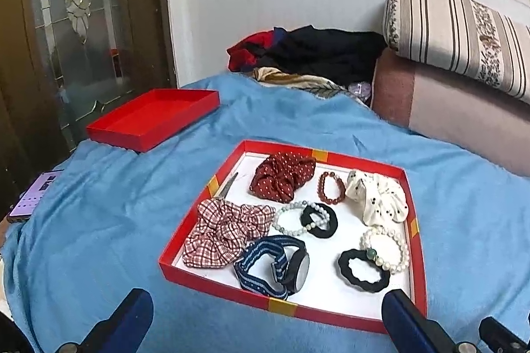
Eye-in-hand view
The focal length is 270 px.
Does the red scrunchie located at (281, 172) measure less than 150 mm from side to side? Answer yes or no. Yes
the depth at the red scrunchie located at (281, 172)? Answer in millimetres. 367
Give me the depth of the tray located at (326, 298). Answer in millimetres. 255
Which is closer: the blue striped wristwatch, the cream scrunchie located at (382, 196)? blue striped wristwatch
